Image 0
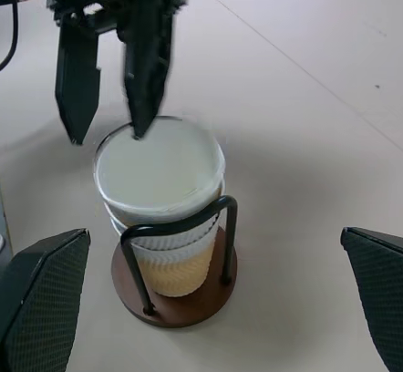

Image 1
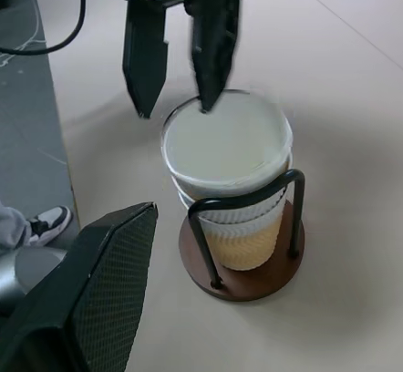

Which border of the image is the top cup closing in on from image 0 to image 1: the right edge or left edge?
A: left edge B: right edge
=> B
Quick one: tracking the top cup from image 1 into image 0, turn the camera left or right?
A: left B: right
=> A
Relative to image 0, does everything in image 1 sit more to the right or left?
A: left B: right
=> B
